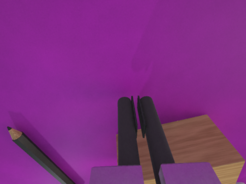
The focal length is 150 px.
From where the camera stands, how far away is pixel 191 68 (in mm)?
117

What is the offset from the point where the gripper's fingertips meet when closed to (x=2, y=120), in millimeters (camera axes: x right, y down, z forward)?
(-120, 18, 14)

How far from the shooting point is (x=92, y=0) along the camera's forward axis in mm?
87

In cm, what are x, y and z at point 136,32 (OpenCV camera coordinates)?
(0.9, -4.1, 9.9)

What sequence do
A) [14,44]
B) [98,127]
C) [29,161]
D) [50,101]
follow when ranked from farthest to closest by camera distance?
[29,161] → [98,127] → [50,101] → [14,44]

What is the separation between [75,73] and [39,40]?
0.104ft

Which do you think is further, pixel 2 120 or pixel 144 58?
pixel 2 120

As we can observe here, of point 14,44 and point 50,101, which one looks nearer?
point 14,44

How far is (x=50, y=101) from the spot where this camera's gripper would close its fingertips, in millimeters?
72

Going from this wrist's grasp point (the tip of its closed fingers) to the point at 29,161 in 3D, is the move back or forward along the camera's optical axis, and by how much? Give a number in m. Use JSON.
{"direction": "forward", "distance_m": 0.049}

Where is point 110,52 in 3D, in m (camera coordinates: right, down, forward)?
(-0.009, -0.028, 0.106)

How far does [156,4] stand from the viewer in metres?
0.091

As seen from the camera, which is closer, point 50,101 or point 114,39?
point 114,39

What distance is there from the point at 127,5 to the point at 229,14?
6.9 cm

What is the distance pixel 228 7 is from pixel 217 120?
10.9cm

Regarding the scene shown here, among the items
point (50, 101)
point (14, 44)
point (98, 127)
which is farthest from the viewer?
point (98, 127)

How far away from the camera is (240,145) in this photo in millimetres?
182

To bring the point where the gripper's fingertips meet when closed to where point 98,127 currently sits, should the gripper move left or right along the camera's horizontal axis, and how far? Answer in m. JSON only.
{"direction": "left", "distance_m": 0.035}

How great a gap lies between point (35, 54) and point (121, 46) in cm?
6.1

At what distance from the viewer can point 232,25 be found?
102mm

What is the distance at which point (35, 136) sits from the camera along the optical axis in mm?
146

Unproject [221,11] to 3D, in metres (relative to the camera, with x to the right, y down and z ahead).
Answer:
(0.065, -0.053, 0.096)

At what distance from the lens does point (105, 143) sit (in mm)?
160

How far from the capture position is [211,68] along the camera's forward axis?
119mm

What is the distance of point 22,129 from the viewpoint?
0.140 meters

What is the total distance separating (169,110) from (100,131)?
0.239 ft

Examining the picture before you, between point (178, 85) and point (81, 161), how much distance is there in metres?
0.141
